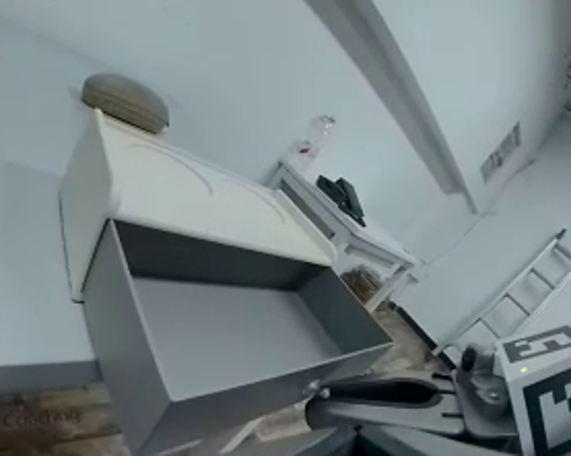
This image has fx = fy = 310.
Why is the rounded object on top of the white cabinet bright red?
It isn't red; the rounded object on the cabinet is a brownish-beige colour.
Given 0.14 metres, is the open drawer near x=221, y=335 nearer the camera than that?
nope
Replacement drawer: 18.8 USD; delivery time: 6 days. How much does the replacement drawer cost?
The replacement drawer costs 18.8 USD.
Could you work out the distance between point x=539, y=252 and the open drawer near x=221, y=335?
3.451 metres
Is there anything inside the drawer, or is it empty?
The drawer looks empty.
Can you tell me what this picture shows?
It shows a tilted view of a room with a white cabinet whose grey drawer is pulled out, a white table and a ladder behind it, and a dark gripper beside black-and-white markers at the bottom right.
